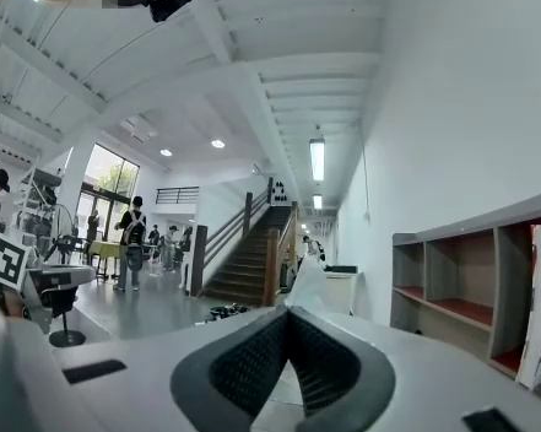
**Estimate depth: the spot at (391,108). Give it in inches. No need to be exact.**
41 in.

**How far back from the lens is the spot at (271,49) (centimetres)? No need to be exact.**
129 cm.

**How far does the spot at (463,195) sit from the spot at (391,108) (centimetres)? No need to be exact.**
93 cm.

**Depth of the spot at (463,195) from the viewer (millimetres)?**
449 mm.

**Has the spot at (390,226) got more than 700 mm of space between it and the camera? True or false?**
True.

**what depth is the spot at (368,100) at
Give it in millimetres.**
1606 mm.

